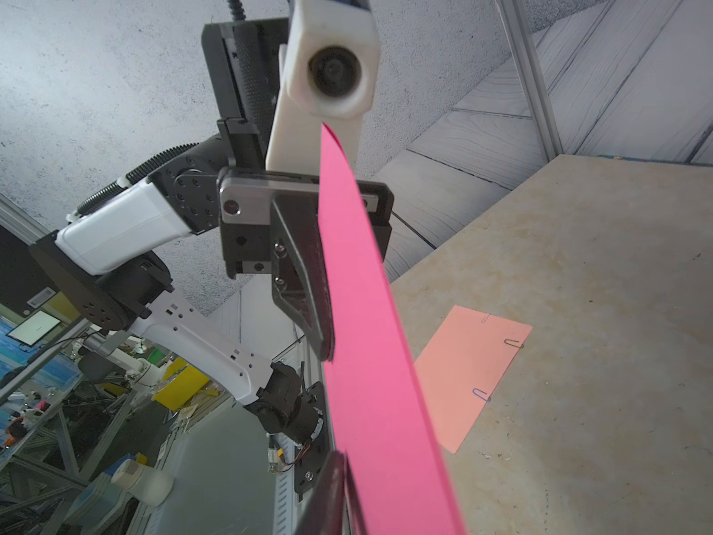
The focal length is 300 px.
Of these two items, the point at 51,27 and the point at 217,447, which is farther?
the point at 217,447

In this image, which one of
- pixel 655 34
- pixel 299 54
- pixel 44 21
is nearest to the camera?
pixel 299 54

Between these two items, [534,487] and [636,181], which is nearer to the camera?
[534,487]

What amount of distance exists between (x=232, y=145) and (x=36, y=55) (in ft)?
1.854

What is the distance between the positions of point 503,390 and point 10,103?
0.884 metres

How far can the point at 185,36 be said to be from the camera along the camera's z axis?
53.7 cm

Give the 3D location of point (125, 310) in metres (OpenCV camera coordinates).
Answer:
(-0.287, 0.051, 0.382)

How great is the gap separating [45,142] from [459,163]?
794 mm

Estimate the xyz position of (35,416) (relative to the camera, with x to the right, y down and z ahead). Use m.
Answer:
(-2.360, 1.025, 2.239)

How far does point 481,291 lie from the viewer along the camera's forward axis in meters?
0.530

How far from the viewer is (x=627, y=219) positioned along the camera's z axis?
45.4 centimetres

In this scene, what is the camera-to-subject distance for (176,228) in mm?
298

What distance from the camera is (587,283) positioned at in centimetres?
42.0

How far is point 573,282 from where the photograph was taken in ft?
1.422

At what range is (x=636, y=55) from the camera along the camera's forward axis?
0.475 metres

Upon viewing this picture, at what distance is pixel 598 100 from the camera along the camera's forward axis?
566mm

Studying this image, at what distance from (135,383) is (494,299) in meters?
1.271
